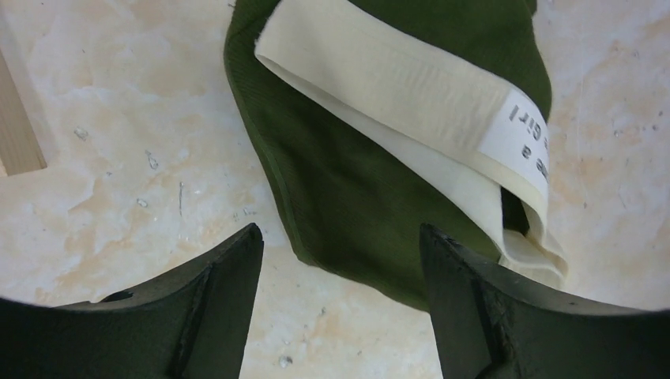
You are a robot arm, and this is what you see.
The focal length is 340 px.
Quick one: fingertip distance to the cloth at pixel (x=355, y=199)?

About 3.9 centimetres

